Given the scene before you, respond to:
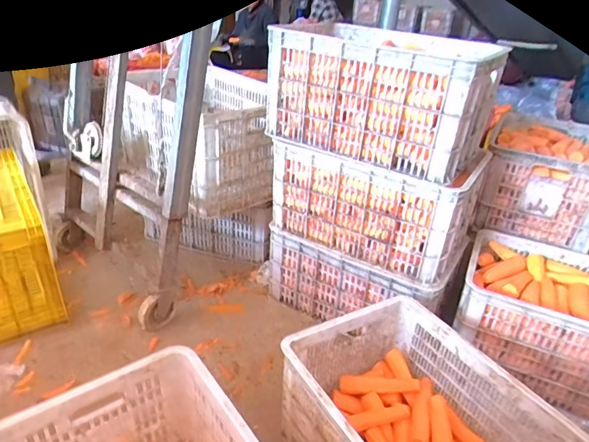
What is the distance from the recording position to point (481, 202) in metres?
1.302

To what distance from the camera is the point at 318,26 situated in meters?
1.214

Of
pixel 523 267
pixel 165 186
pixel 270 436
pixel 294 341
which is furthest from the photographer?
pixel 523 267

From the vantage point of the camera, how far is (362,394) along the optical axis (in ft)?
3.225

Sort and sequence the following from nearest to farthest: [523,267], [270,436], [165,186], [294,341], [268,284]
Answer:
1. [294,341]
2. [270,436]
3. [165,186]
4. [523,267]
5. [268,284]

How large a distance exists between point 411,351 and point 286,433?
0.347 meters

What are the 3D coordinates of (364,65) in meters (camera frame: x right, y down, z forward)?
(0.153, -0.338, 0.939)

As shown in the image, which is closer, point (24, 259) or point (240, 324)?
point (24, 259)

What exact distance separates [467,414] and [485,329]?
0.227 metres

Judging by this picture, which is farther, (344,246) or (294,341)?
(344,246)

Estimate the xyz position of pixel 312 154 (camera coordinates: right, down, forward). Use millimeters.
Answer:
(47, -171, 1104)

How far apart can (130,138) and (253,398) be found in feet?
3.173

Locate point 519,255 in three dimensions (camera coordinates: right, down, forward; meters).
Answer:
(0.647, 0.101, 1.238)

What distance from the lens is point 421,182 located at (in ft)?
3.151

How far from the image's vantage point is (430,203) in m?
0.975

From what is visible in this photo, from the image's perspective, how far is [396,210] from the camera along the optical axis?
104.2 cm

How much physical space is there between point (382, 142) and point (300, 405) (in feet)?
1.946

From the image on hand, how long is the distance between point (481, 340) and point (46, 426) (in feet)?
3.109

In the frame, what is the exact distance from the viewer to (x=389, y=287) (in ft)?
3.706

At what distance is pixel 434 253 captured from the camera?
1033 mm

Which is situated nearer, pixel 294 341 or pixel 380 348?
pixel 294 341

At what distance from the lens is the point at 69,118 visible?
1.375 meters

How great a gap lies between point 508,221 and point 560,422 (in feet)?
2.251
